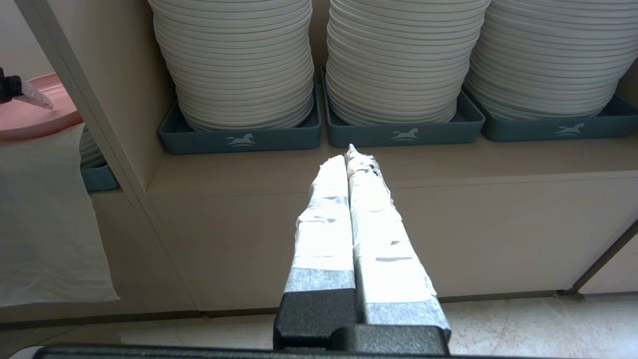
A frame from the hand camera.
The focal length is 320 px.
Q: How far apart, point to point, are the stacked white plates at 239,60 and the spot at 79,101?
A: around 7.7 in
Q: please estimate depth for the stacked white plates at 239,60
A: around 17.2 in
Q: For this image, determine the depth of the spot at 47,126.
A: around 16.3 in
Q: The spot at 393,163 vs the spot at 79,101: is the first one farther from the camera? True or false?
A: true
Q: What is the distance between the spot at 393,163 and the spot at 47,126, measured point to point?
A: around 18.7 in
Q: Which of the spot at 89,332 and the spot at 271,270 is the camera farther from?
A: the spot at 89,332
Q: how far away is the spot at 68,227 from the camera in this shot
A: around 18.3 in
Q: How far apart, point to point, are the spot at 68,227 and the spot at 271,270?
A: around 12.5 in
